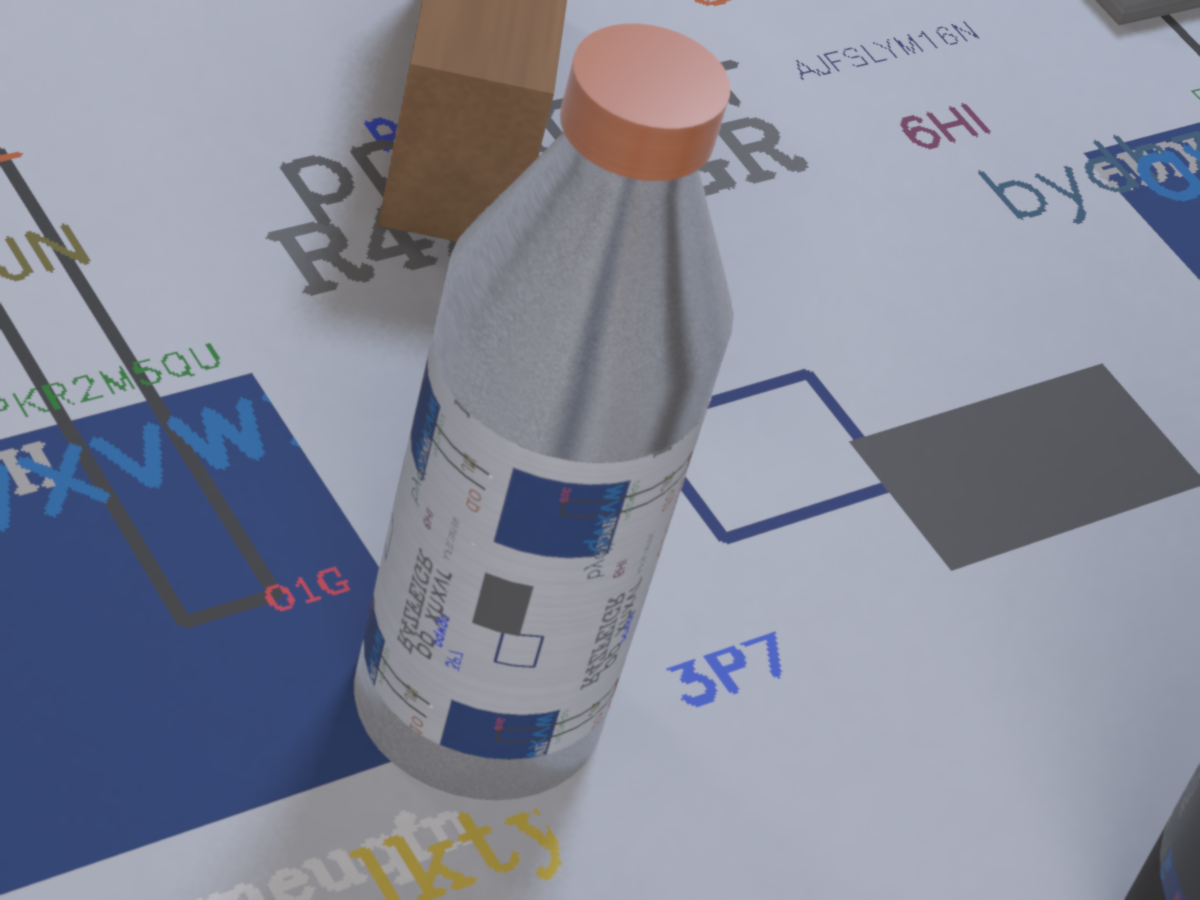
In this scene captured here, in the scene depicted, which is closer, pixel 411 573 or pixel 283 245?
pixel 411 573

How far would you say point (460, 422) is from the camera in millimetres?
606

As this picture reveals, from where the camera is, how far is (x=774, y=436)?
77.7cm

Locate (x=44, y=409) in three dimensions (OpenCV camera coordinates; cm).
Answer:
(-13.4, -1.0, 73.2)

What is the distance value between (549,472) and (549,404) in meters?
0.018

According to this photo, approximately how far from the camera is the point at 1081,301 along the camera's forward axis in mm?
838

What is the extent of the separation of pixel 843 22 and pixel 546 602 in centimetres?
32.7

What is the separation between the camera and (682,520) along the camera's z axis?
0.750 m

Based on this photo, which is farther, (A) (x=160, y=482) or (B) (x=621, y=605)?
(A) (x=160, y=482)

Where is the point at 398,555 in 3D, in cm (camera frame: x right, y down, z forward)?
(-4.3, 2.2, 64.7)

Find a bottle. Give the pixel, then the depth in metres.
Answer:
[553,431], 0.594 metres

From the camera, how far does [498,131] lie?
77.6 centimetres

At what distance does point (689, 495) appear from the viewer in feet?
2.481

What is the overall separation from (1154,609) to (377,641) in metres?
0.210

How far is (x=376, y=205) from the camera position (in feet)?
2.647

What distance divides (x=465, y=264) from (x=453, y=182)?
0.195 metres

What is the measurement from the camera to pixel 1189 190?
0.882 metres
